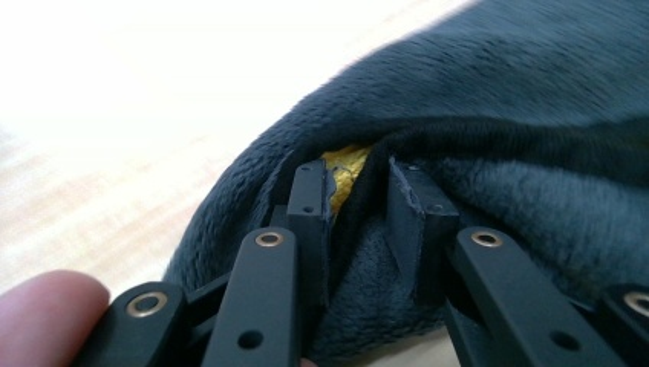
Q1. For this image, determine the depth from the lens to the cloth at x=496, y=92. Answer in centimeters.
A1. about 10.8 centimeters

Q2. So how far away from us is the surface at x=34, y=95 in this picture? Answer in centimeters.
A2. about 18.4 centimeters

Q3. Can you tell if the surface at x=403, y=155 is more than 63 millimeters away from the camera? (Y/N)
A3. Y

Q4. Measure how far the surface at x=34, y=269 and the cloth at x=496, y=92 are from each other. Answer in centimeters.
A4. about 17.9 centimeters

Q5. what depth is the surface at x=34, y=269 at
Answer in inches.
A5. about 4.9 inches

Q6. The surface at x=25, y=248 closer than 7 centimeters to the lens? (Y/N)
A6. N

